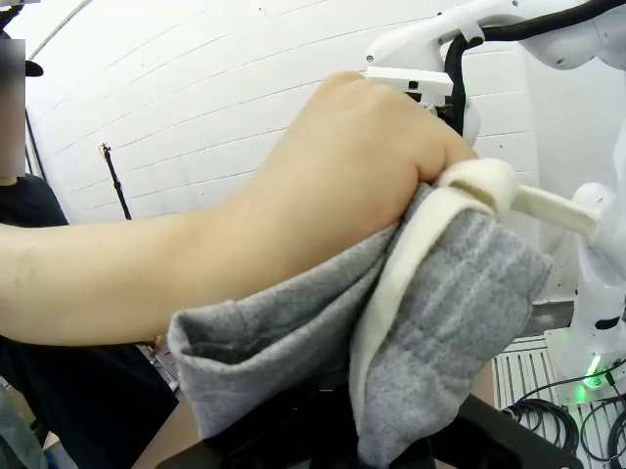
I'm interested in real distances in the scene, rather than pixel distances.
Measured point to point, point 48,173 and point 479,146 are 3.3 m apart.
The distance from the camera to point 48,173 is 2.5 m.
Seen from the camera, point 50,417 lies at a depth of 0.4 m.
Of point 479,146 and point 150,55, the camera is farther from point 150,55.
In this photo, of point 140,64 and point 166,179, the more distant one is point 166,179.
